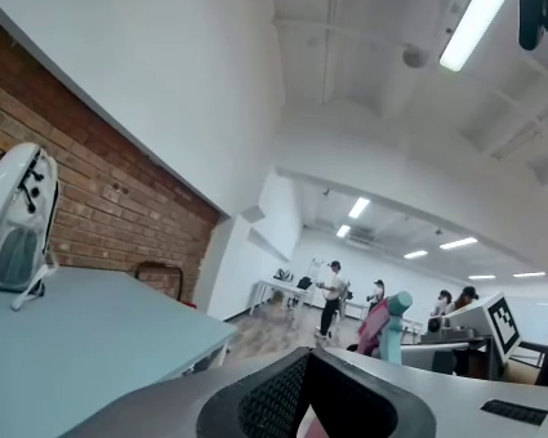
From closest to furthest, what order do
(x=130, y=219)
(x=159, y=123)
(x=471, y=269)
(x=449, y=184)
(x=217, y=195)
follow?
(x=159, y=123) < (x=130, y=219) < (x=217, y=195) < (x=449, y=184) < (x=471, y=269)

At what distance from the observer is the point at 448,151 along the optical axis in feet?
6.559

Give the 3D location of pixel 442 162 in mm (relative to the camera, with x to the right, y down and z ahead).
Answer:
(2121, -825, 1969)

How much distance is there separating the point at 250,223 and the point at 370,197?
4.837 feet

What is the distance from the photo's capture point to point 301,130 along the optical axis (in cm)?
235.0

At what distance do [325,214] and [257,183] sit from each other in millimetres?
3755

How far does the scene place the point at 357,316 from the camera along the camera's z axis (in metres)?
4.936

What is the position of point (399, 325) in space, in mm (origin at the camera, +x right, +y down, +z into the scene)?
(90, 76, 110)

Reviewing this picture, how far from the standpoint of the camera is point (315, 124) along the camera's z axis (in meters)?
2.350

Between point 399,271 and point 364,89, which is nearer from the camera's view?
point 364,89

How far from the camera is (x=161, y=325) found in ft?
2.012

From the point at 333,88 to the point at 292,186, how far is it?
2152 mm

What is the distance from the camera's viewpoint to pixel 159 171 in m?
1.215

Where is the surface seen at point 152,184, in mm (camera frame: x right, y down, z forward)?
(-775, -235, 1193)

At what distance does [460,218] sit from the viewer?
5.673ft

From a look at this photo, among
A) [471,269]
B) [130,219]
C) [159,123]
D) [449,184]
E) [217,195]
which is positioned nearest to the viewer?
[159,123]

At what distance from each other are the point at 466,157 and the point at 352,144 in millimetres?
1678

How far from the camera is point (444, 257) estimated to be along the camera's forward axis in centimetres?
434.8

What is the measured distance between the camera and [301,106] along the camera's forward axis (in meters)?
2.471

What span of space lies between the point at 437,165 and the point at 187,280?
315.7cm

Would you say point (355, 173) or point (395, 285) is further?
point (395, 285)

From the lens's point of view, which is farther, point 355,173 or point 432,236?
point 432,236

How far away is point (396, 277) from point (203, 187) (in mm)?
5859
